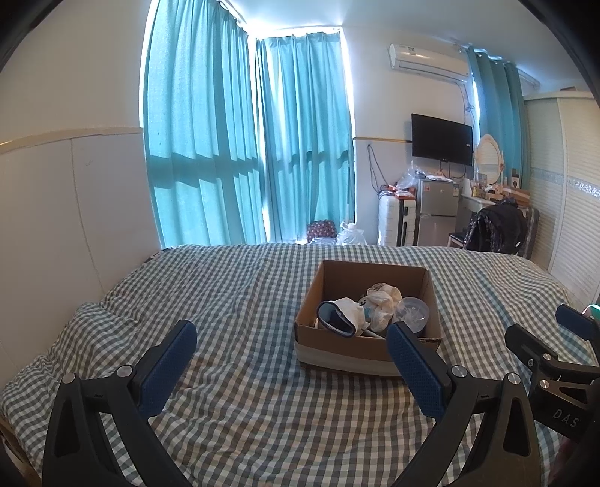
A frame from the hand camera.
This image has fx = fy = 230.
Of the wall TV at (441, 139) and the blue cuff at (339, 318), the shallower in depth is the blue cuff.
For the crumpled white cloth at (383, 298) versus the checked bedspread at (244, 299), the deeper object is the checked bedspread.
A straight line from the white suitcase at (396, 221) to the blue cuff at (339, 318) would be 174 centimetres long.
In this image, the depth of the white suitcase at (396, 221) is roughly 179 centimetres.
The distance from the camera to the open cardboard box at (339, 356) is 32 centimetres.
